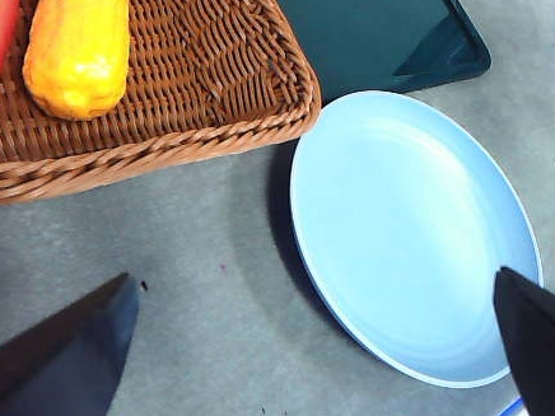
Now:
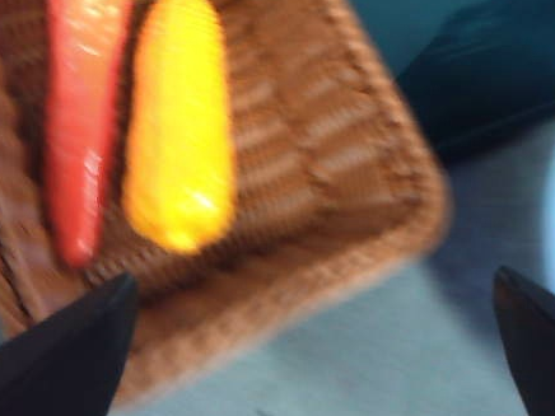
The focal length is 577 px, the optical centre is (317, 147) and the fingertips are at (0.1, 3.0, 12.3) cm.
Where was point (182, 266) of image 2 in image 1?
[77, 145]
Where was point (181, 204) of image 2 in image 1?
[78, 65]
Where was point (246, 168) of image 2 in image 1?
[146, 76]
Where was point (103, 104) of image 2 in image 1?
out of view
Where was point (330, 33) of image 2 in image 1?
out of view
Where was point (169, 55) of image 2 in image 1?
out of view
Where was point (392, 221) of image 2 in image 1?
[273, 112]
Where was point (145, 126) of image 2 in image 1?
[51, 4]
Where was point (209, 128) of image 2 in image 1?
[110, 11]
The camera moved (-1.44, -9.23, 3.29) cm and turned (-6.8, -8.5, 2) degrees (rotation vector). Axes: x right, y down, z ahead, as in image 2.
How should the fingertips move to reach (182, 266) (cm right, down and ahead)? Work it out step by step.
Same point in image 1: (77, 145)
Lens distortion: small
Corrected for the turn = (77, 145) rotated by (6.8, 8.5, -2) degrees = (170, 84)
Parallax in y = 84 − 266 = -182 px
Pixels from centre = 84 − 147 = -63 px
Depth = (focal length × move down − pixels from centre × move ahead) ÷ parallax = (577 × (-9.23) − (-63) × 3.29) ÷ (-182) = (-5325.71 − (-207.27)) ÷ (-182) = -5118.44 ÷ (-182) = 28.1 cm
Right of the camera = (x − centre x) × depth ÷ focal length = (182 − 317) × 28.1 ÷ 577 = -6.6 cm
Down from the camera = (y − centre y) × depth ÷ focal length = (266 − 147) × 28.1 ÷ 577 = 5.8 cm
Offset = (right, down, depth) − fingertips = (-6.6, 5.8, 28.1) − (0.1, 3.0, 12.3) = (-6.7, 2.8, 15.8) cm
Between the fingers? no
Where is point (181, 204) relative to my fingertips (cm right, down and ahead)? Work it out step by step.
Same point in image 1: (78, 65)
Lens distortion: small
Corrected for the turn = (78, 65) rotated by (6.8, 8.5, -2) degrees = (165, 6)
Parallax in y = 6 − 204 = -198 px
Pixels from centre = 6 − 147 = -141 px
Depth = (focal length × move down − pixels from centre × move ahead) ÷ parallax = (577 × (-9.23) − (-141) × 3.29) ÷ (-198) = (-5325.71 − (-463.89)) ÷ (-198) = -4861.82 ÷ (-198) = 24.6 cm
Right of the camera = (x − centre x) × depth ÷ focal length = (181 − 317) × 24.6 ÷ 577 = -5.8 cm
Down from the camera = (y − centre y) × depth ÷ focal length = (204 − 147) × 24.6 ÷ 577 = 2.4 cm
Offset = (right, down, depth) − fingertips = (-5.8, 2.4, 24.6) − (0.1, 3.0, 12.3) = (-5.9, -0.6, 12.3) cm
Between the fingers? no
